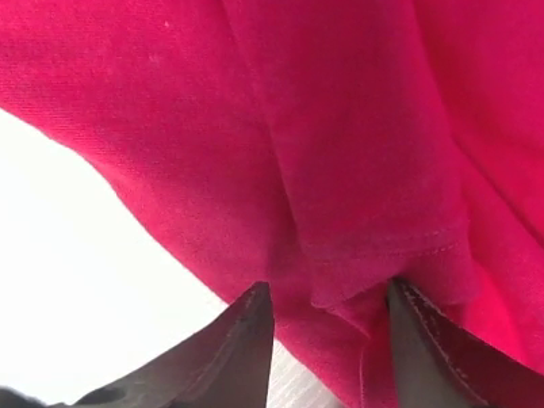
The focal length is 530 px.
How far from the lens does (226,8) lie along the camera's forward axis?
13.3 cm

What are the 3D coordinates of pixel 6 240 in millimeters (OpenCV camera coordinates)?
(-85, 12, 179)

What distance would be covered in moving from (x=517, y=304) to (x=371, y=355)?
0.174 ft

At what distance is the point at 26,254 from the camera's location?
0.594ft

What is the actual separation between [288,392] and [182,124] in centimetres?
11.9

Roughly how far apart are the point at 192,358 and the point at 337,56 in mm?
82

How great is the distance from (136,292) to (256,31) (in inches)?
3.96

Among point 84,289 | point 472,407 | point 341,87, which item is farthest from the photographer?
point 84,289

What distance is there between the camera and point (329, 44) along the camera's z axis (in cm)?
13.2

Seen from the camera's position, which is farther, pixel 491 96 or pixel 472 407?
pixel 491 96

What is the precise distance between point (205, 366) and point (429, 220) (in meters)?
0.079

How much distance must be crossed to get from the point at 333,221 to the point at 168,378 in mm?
75

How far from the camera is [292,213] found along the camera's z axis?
150 millimetres

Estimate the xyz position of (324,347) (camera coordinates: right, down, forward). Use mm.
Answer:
(17, 48, 174)

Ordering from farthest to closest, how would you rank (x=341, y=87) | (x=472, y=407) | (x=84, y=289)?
1. (x=84, y=289)
2. (x=341, y=87)
3. (x=472, y=407)

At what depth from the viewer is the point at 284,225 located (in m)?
0.158

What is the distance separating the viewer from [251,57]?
5.38 inches

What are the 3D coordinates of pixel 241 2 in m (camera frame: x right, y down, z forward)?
(-0.007, -0.049, 0.131)

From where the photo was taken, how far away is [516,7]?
13.5 centimetres

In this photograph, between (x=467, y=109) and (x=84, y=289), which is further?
(x=84, y=289)

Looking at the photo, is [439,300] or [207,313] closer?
[439,300]

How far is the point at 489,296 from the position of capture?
0.539ft

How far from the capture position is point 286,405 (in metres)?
0.212
